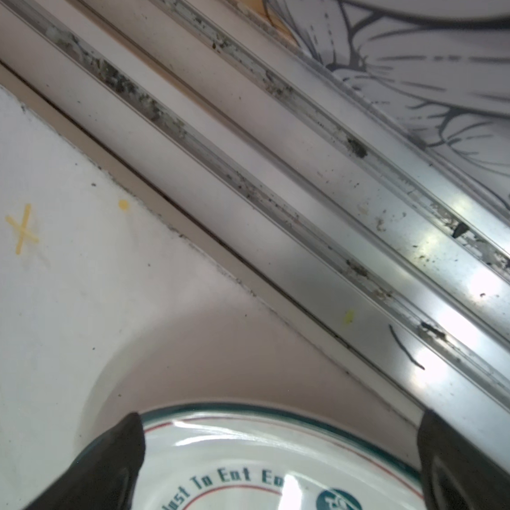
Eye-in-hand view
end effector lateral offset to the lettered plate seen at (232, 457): 0.018 meters left
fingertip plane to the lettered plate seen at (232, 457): 0.013 meters
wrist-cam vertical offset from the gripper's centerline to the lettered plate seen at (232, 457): 0.035 meters down
